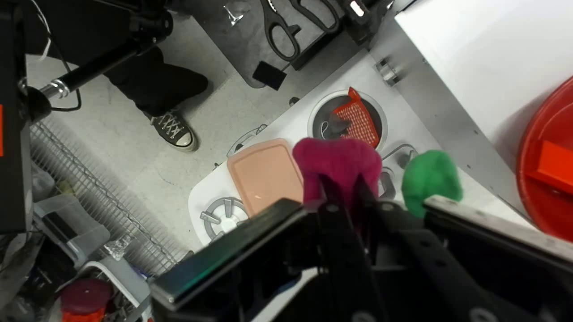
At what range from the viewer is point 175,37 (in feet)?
3.768

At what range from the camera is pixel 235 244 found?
103 millimetres

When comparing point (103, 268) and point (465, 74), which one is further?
point (103, 268)

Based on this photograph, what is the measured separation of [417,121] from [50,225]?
125.4 centimetres

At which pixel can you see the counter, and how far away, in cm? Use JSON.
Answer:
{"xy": [400, 116], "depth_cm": 65.4}

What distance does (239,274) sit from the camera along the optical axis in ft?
0.309

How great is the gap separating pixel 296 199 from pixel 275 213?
609 mm

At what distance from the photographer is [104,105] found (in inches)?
50.03

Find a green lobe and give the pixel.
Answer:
(432,179)

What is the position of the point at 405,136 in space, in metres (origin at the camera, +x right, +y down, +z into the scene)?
(0.241, -0.050, 0.662)

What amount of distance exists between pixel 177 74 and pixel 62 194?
30.68 inches

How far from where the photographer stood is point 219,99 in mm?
1178

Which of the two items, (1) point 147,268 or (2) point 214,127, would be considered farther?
(1) point 147,268

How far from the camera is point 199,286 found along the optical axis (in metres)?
0.087

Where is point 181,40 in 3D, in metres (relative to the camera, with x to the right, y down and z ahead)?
(-0.362, -0.419, 1.147)

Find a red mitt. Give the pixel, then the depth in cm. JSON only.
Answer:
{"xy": [358, 118], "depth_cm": 69.0}

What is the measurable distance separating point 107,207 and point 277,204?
1.434 metres

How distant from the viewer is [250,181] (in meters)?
0.735

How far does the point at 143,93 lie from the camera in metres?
0.946
